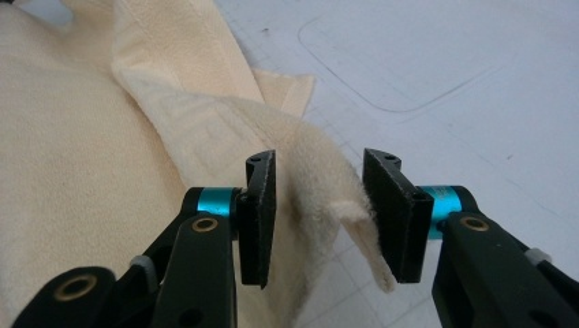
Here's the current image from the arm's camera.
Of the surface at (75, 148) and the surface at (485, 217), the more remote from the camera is the surface at (75, 148).
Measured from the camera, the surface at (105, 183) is 191 millimetres away.
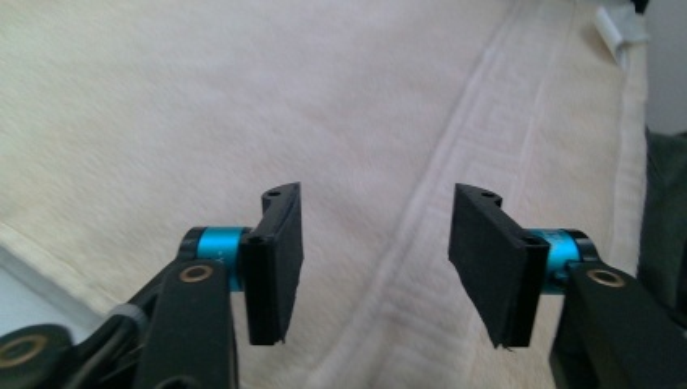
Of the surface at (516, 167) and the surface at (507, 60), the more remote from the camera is the surface at (507, 60).
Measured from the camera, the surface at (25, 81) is 189 millimetres away.
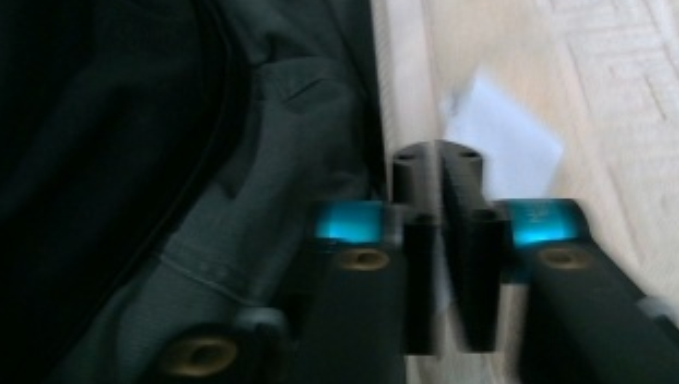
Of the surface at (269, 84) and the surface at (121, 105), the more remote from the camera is the surface at (269, 84).
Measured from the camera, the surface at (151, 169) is 226 millimetres away.
